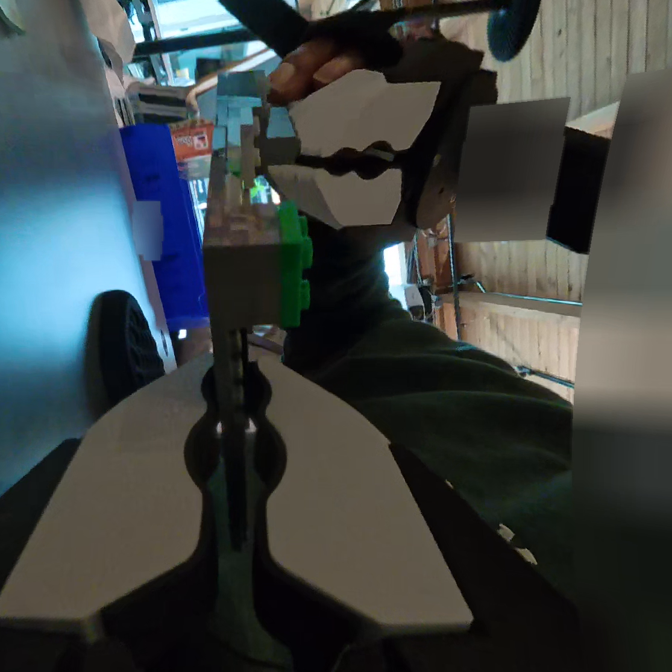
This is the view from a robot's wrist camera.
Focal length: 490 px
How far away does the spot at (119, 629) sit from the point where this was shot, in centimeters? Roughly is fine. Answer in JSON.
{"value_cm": 6}
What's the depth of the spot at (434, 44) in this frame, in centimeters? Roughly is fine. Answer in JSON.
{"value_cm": 23}
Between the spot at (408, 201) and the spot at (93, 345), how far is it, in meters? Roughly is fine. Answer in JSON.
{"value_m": 0.20}
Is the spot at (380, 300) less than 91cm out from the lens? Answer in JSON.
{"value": true}
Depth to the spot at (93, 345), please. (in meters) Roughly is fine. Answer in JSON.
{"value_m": 0.28}
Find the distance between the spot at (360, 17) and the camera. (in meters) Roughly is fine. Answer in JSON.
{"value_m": 0.22}
